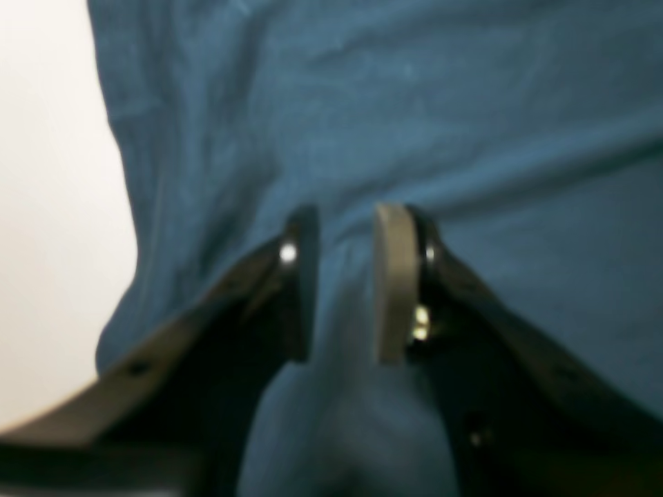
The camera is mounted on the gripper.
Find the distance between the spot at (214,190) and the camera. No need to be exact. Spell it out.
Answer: One hundred seventy-three millimetres
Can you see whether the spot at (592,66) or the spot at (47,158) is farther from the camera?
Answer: The spot at (47,158)
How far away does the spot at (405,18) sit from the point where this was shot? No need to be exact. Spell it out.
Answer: One hundred sixty-six millimetres
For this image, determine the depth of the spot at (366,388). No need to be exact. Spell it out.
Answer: One hundred fifty-seven millimetres
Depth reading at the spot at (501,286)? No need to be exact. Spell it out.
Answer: One hundred fifty-five millimetres
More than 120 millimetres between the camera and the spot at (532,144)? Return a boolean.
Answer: True
